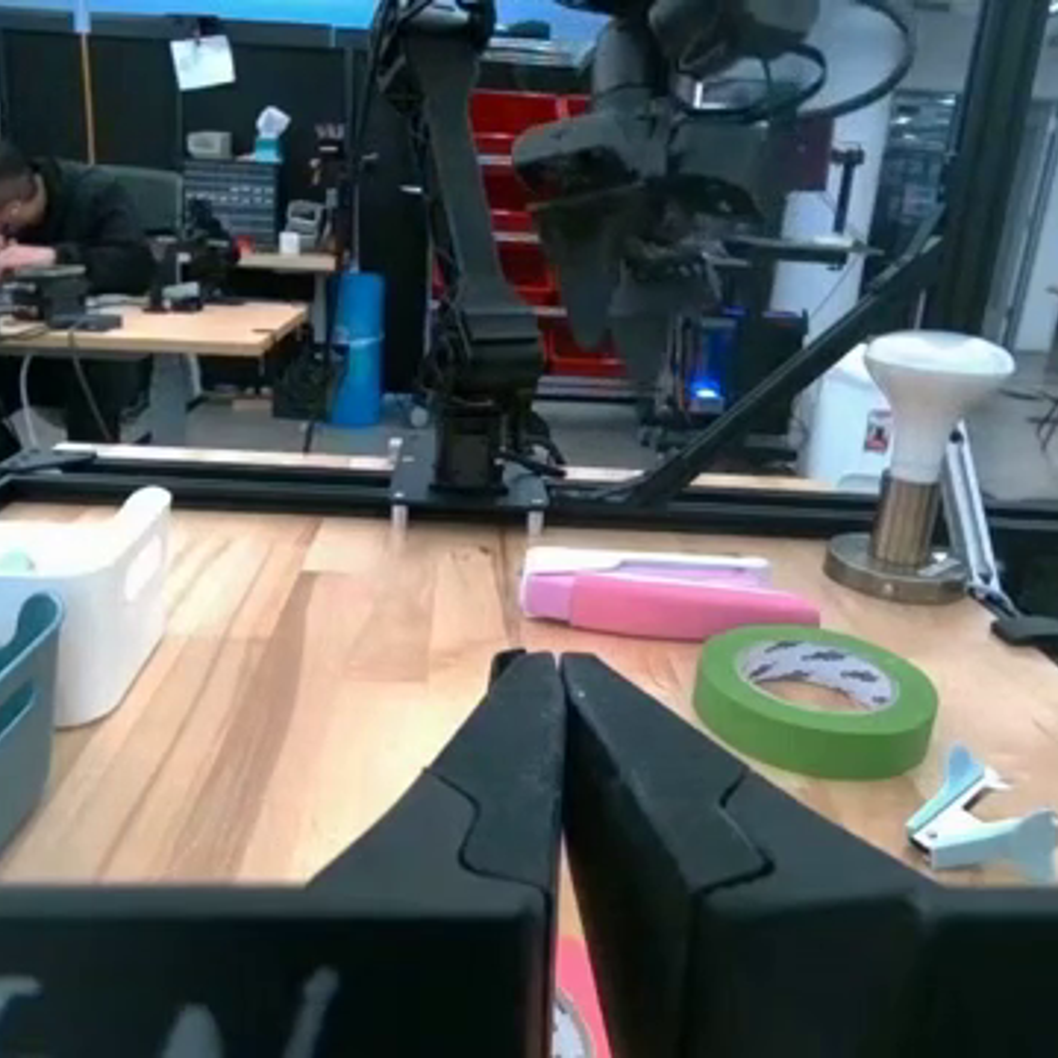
A person stands in front of the camera, facing it. Which of their hands, left or right, is nearer to the green tape roll?
left
Splitting the image with a vertical line between the pink stapler and the green tape roll, is the pink stapler in the left or right part?
left
